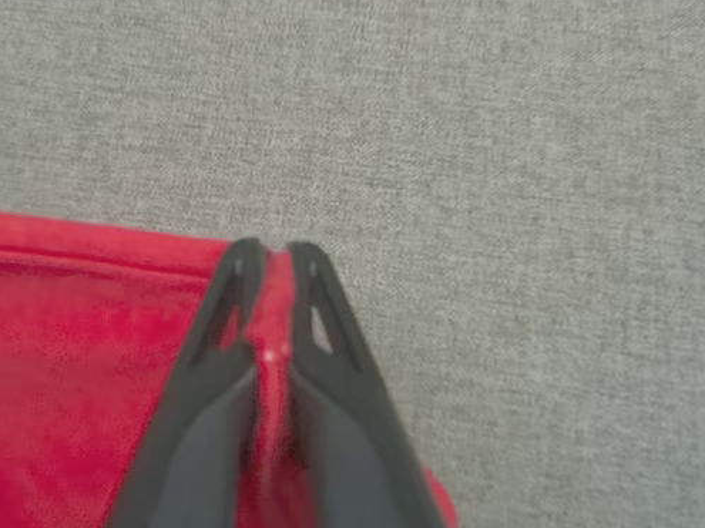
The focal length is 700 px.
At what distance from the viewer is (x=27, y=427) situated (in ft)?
0.44

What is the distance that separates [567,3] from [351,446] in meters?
0.15

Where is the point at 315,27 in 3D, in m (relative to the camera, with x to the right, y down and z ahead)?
(-0.009, -0.060, 0.174)

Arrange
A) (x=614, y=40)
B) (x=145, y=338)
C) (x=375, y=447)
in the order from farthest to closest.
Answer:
(x=614, y=40), (x=145, y=338), (x=375, y=447)

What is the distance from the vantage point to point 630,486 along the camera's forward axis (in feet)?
0.49

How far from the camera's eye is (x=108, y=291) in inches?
5.38

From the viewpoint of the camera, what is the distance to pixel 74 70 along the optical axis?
0.17 meters

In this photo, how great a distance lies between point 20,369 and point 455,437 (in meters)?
0.09

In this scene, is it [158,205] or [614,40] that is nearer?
[158,205]

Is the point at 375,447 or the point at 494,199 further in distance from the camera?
the point at 494,199

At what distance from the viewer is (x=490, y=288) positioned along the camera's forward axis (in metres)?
0.16

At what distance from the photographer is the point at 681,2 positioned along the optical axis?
18.4 cm

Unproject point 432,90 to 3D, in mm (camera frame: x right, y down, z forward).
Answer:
(19, -42, 170)

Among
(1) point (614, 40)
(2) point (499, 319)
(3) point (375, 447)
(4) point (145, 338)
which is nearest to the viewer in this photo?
(3) point (375, 447)

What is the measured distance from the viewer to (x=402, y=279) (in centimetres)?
15.6

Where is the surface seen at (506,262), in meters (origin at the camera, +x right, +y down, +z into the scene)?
(0.033, -0.001, 0.159)

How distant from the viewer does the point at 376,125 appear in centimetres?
16.6

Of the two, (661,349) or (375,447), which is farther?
(661,349)

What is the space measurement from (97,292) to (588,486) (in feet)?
0.34

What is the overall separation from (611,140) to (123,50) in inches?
4.73

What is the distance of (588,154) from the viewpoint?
0.552 feet

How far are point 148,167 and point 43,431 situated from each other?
6.3 centimetres

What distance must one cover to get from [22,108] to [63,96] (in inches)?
0.42
